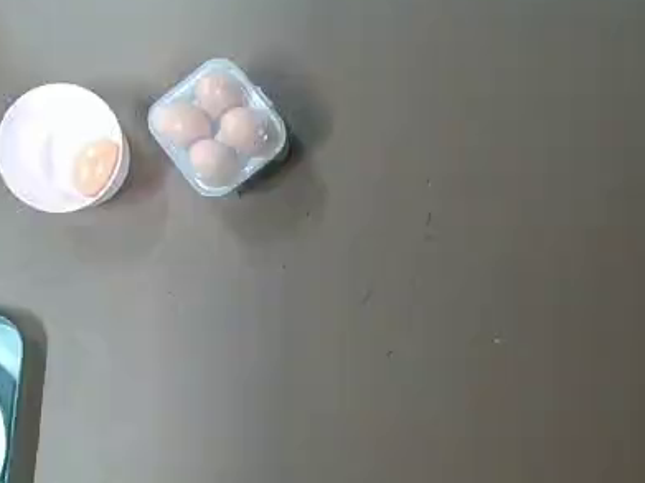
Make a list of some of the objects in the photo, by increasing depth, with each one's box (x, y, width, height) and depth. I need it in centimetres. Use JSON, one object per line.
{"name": "brown egg", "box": [152, 102, 61, 45], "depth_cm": 56.9}
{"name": "brown egg", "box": [218, 107, 54, 50], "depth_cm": 57.2}
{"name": "brown egg", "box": [195, 73, 51, 46], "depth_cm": 57.3}
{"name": "brown egg", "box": [190, 138, 51, 50], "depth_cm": 57.4}
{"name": "clear plastic egg carton", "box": [148, 59, 141, 137], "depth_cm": 57.9}
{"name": "brown egg", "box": [73, 138, 47, 60], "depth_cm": 60.1}

